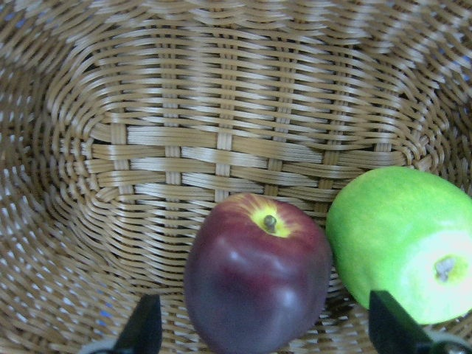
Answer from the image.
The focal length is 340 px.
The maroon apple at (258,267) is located 2 centimetres from the end effector's fingertips.
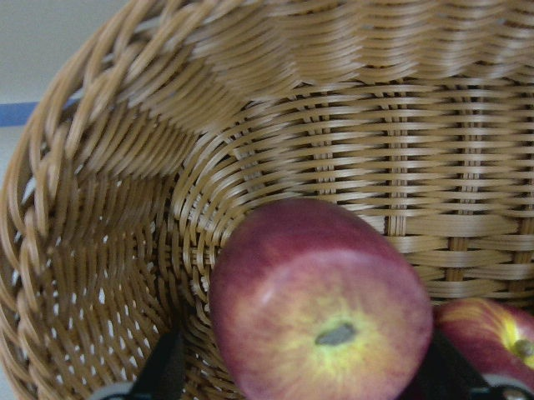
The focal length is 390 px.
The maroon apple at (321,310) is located 5 centimetres from the end effector's fingertips.
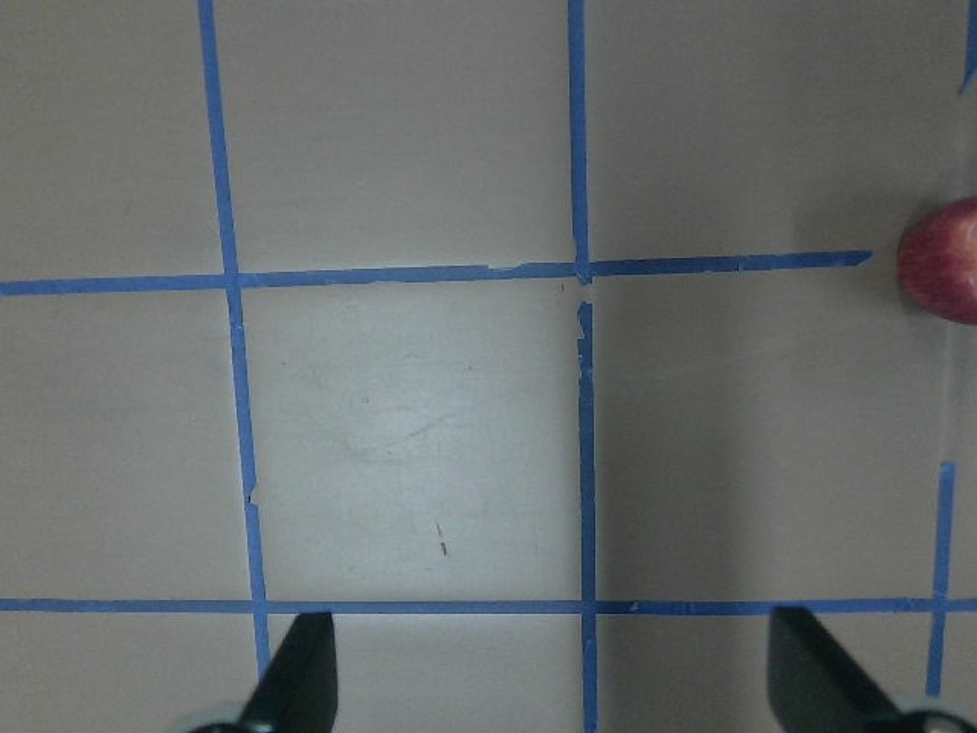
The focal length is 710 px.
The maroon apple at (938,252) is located 38 centimetres from the end effector's fingertips.
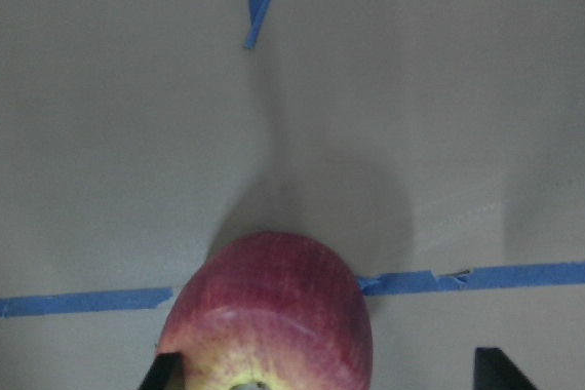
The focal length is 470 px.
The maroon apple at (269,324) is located 3 centimetres from the end effector's fingertips.
